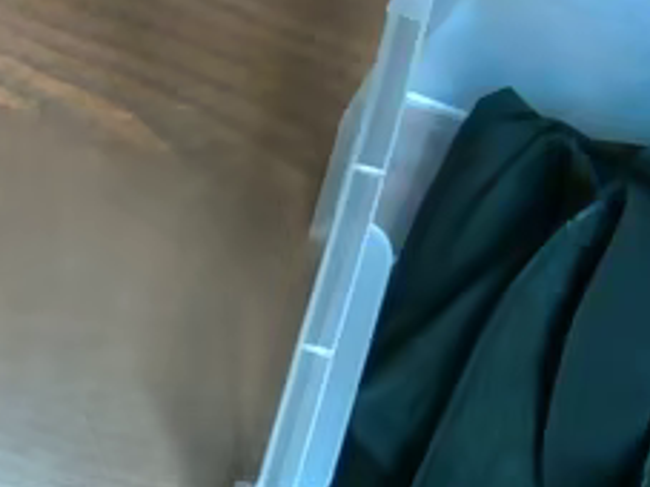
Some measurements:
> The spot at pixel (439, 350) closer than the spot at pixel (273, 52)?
yep
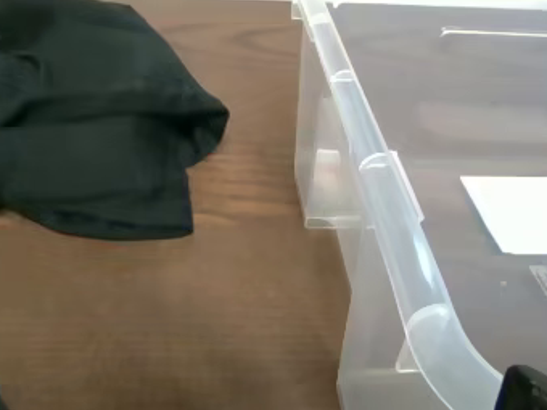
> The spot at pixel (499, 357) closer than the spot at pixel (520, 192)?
yep
